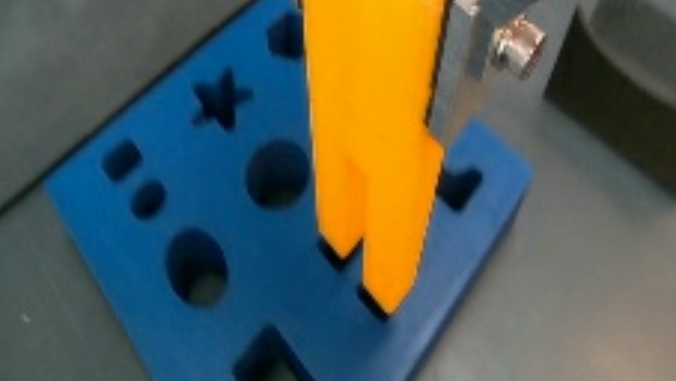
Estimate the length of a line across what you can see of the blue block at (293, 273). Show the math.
Actual size ≈ 24.1 cm
Endpoints: (95, 134), (419, 362)
Apparent size = sqrt((419 - 95)^2 + (362 - 134)^2) = 396 px
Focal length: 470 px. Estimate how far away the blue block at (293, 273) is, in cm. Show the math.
Distance = focal length * actual size / apparent size = 470 * 24.1 / 396 = 28.6 cm
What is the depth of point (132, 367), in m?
0.295
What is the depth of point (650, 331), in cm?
30.5
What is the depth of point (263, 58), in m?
0.350
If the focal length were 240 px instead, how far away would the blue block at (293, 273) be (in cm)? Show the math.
Distance = focal length * actual size / apparent size = 240 * 24.1 / 396 = 14.6 cm
